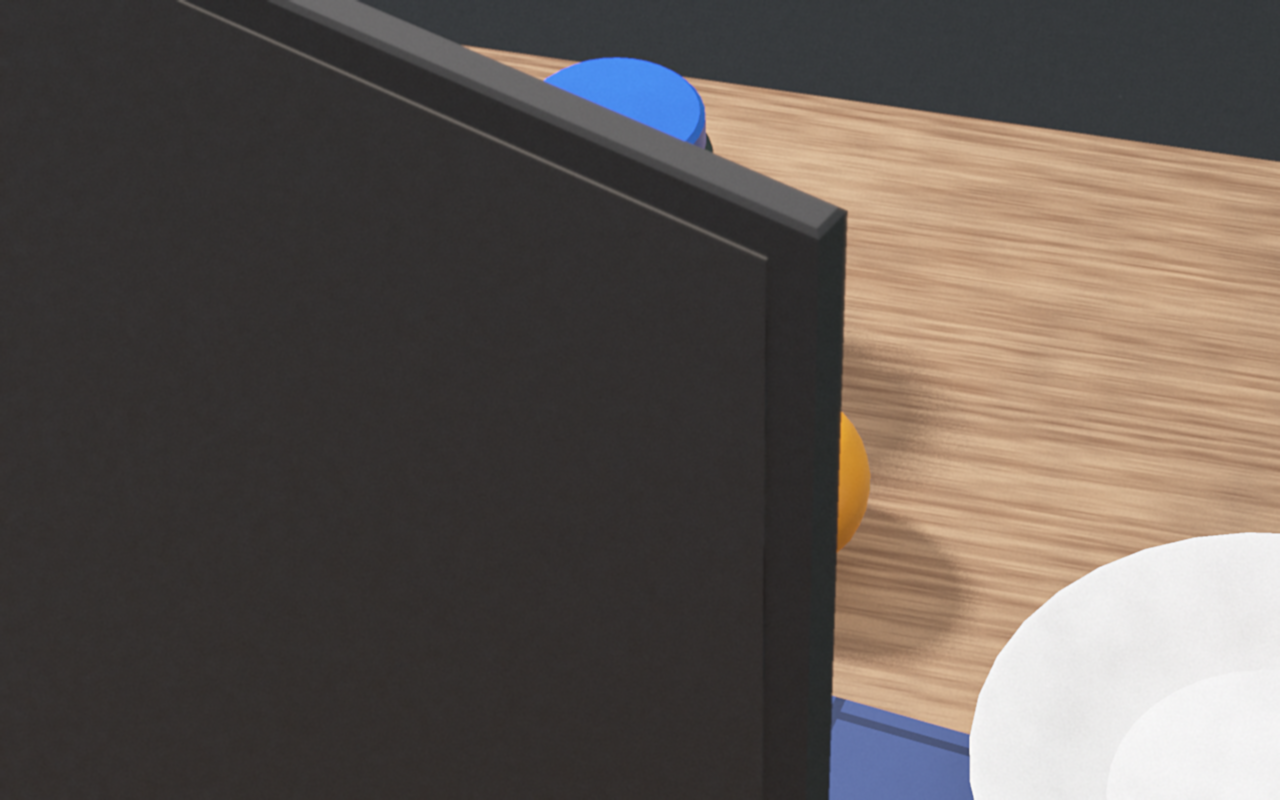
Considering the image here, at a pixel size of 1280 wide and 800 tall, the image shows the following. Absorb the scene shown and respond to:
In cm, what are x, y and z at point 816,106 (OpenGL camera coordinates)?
(7.0, 11.6, -122.9)

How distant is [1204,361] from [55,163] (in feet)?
2.056

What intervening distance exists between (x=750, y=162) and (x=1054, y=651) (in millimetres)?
285

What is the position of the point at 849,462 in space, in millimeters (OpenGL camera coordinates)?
(68, -20, -1017)

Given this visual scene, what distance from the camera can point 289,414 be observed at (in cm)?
57.8

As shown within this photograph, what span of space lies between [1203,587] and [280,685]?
0.455 metres

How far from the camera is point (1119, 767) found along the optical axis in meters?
0.979

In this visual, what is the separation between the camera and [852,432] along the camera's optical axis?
1.027 m

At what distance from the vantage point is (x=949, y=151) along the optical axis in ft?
3.960

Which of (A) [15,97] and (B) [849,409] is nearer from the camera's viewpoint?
(A) [15,97]

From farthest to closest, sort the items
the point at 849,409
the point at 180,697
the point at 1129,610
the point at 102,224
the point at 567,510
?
the point at 849,409 > the point at 1129,610 > the point at 180,697 > the point at 102,224 > the point at 567,510

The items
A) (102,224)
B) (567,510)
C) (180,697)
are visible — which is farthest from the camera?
(180,697)

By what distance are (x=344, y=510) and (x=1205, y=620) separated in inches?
19.36

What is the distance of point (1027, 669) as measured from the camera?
989 millimetres

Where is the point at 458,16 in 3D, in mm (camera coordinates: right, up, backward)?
(-152, 320, -2606)

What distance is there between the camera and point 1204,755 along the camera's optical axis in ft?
3.221

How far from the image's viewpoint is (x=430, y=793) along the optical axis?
2.073 ft

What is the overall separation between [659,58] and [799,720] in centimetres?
204.7

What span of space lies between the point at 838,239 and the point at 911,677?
561 millimetres

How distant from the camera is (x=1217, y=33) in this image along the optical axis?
2566mm

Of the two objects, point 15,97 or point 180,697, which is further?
point 180,697

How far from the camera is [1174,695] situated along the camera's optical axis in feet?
3.281
